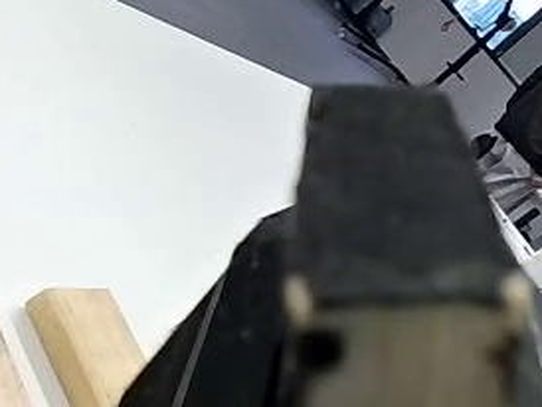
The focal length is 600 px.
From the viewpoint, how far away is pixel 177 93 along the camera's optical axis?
0.61m

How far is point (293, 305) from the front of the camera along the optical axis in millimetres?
85

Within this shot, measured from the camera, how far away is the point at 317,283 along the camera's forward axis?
3.30 inches

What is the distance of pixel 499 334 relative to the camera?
0.08m

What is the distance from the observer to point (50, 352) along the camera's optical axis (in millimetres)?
320

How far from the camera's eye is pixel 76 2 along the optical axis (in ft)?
1.92

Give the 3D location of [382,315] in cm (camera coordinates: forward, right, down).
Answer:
(7.9, 1.5, 1.5)

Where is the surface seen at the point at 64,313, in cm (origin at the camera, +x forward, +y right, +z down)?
(32.5, -9.9, 5.4)

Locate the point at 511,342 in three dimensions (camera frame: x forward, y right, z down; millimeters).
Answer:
(75, 31, 19)

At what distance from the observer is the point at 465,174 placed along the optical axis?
0.284 feet

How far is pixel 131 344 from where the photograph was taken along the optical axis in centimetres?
33.2

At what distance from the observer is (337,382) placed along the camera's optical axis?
3.14 inches
